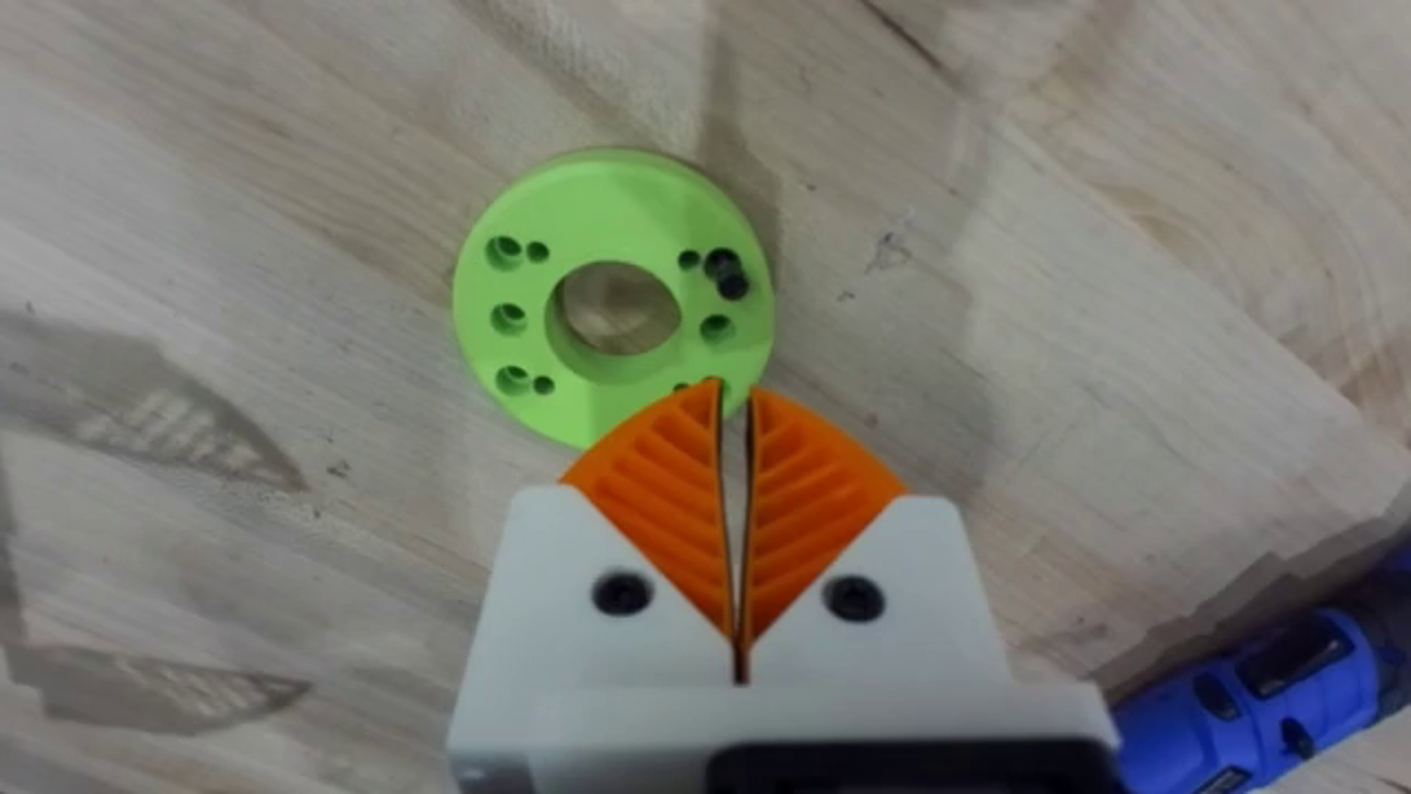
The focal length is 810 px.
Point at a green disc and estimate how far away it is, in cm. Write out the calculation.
Location: (609, 206)
Endpoints: (456, 329), (763, 255)
Size in pixels = sqrt((763 - 456)**2 + (329 - 255)**2) = 316 px
Actual size ~ 8.7 cm
Distance from the camera = focal length * actual size / size in pixels = 810 * 8.7 / 316 = 22.3 cm
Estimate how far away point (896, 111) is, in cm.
21.4
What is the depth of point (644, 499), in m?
0.163
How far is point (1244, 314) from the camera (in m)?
0.243
